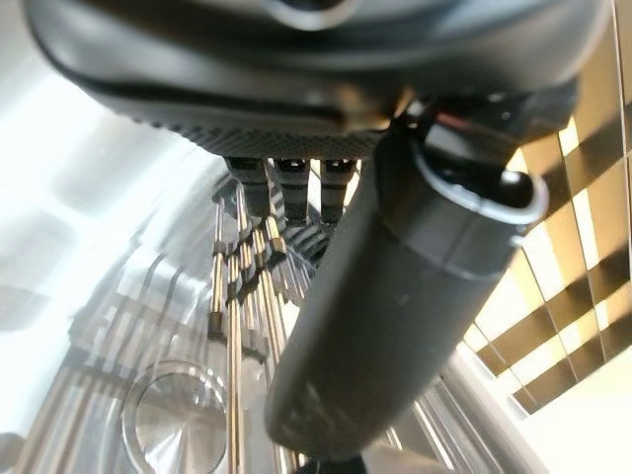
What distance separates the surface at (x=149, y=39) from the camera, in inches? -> Roughly 1.7 in.
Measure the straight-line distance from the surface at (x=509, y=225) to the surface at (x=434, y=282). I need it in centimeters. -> Roughly 1.4 cm.
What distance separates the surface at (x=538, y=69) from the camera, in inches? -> Roughly 1.8 in.
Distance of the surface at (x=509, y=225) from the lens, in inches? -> Roughly 1.8 in.
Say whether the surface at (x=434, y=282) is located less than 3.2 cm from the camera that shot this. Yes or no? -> No.
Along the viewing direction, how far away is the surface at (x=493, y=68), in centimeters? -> Roughly 4.6 cm.
